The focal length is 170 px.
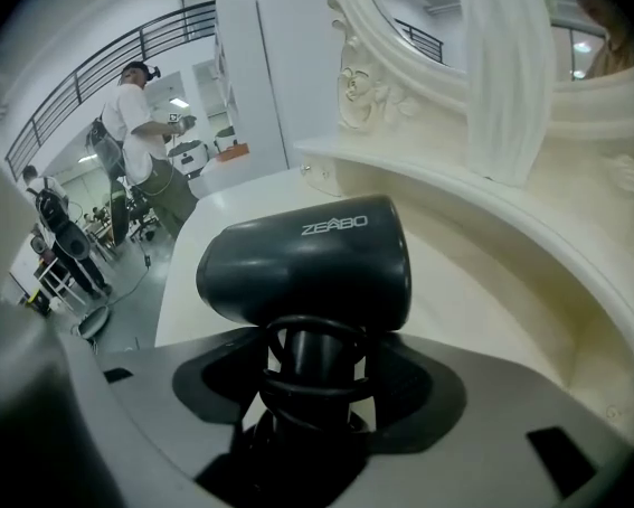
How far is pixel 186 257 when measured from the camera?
22.6cm

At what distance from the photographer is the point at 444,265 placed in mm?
152

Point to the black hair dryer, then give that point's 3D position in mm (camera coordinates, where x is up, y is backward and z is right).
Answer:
[309,262], at (-4, -87, -4)

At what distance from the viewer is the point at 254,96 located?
782 mm

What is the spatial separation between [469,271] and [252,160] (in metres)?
1.273

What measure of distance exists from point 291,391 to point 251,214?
0.282m

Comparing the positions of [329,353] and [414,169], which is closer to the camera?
[329,353]

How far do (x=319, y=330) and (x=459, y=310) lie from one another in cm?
12.3

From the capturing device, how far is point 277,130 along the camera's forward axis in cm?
99.1

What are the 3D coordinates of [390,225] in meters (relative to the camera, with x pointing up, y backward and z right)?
(0.015, -0.082, 0.038)

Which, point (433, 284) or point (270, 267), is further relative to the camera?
point (433, 284)

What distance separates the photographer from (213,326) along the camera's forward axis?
140mm

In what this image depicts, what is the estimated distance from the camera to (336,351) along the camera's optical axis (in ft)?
0.291

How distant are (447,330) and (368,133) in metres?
0.343

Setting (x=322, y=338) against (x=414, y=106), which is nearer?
(x=322, y=338)

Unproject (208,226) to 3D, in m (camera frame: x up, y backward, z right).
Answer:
(0.050, -0.288, -0.207)

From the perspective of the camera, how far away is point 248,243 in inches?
3.85

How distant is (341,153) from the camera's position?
0.202 metres
